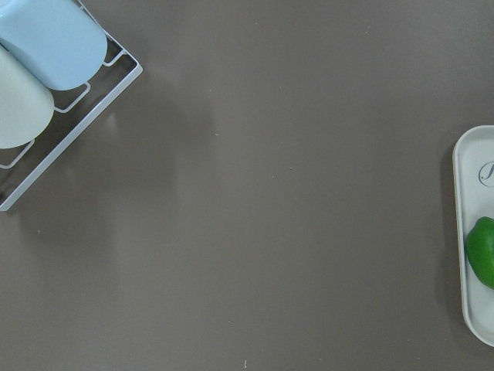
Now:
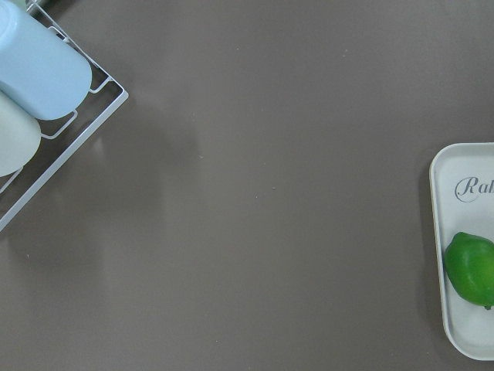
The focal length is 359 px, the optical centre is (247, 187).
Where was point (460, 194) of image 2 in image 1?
[484, 178]
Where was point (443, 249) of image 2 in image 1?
[465, 234]
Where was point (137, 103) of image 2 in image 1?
[151, 78]
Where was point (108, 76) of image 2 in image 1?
[122, 49]
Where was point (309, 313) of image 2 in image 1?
[324, 296]
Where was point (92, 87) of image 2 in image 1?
[106, 60]
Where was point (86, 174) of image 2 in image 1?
[98, 149]
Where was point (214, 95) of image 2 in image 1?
[231, 71]
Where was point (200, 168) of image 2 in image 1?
[215, 146]
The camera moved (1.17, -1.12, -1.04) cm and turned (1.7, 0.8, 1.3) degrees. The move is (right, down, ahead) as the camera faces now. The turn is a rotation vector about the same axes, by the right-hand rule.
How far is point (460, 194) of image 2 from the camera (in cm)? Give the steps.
In image 1: (484, 178)
Lens distortion: small
With the camera's turn undone = (484, 178) rotated by (-1.7, -0.8, -1.3) degrees = (477, 183)
Parallax in x = 477 - 460 = 17 px
Pixels from centre = 477 - 247 = 230 px
Depth = (focal length * move right - pixels from centre * move ahead) / parallax = (359 * 1.17 - 230 * (-1.04)) / 17 = (420.03 - (-239.2)) / 17 = 659.23 / 17 = 38.8 cm
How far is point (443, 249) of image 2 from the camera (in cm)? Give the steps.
In image 1: (465, 234)
Lens distortion: small
With the camera's turn undone = (465, 234) rotated by (-1.7, -0.8, -1.3) degrees = (460, 240)
Parallax in x = 460 - 443 = 17 px
Pixels from centre = 460 - 247 = 213 px
Depth = (focal length * move right - pixels from centre * move ahead) / parallax = (359 * 1.17 - 213 * (-1.04)) / 17 = (420.03 - (-221.52)) / 17 = 641.55 / 17 = 37.7 cm
